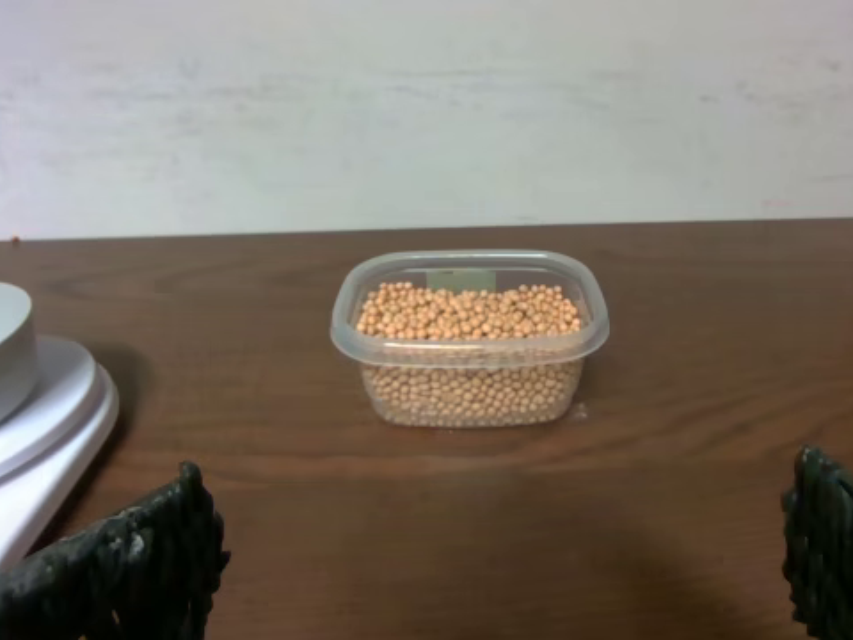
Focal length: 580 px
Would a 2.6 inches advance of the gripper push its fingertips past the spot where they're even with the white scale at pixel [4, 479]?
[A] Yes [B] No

[B] No

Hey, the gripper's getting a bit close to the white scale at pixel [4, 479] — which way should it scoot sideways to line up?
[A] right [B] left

[B] left

